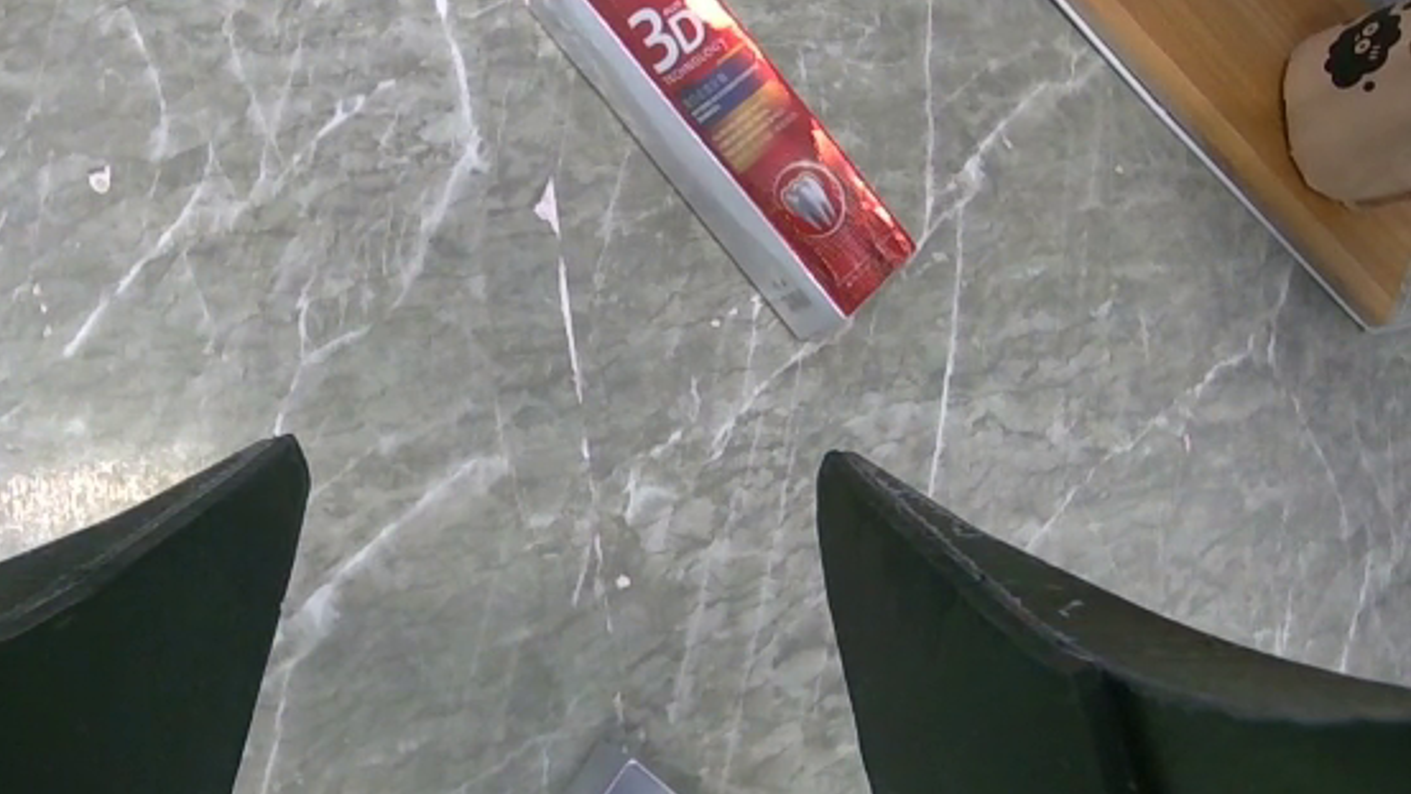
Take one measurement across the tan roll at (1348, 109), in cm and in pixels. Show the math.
Real span ~ 10.2 cm
Edges: (1348, 24), (1348, 205)
Apparent span = 205 - 24 = 181 px
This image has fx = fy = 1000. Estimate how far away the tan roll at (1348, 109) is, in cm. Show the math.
Distance from the camera = focal length * real span / apparent span = 1000 * 10.2 / 181 = 56.4 cm
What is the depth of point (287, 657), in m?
0.366
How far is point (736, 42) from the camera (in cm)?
43.8
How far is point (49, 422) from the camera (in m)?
0.355
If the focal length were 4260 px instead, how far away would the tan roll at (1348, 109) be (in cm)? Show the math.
Distance from the camera = focal length * real span / apparent span = 4260 * 10.2 / 181 = 240.1 cm
